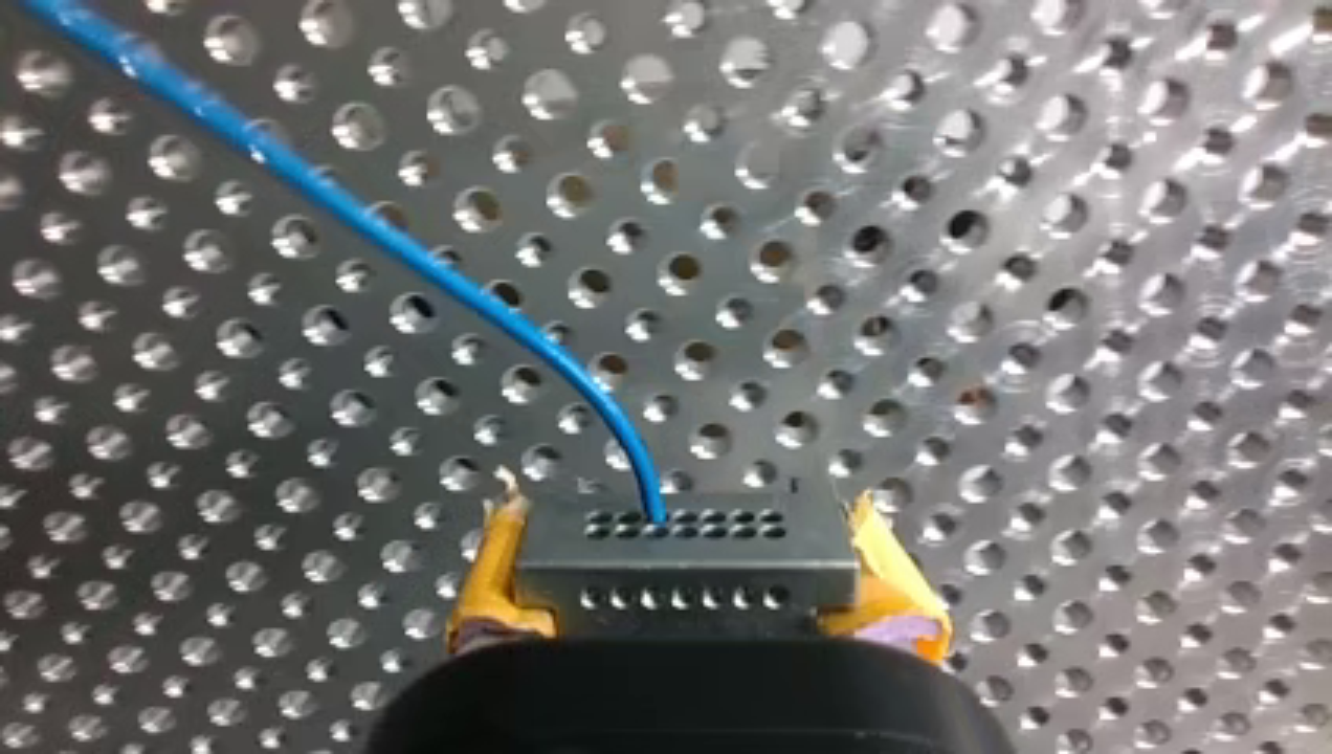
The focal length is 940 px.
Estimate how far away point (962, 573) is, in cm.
23.1
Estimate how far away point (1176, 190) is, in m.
0.20
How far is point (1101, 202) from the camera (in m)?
0.20
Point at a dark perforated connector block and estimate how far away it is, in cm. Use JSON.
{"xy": [727, 573], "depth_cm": 12.0}
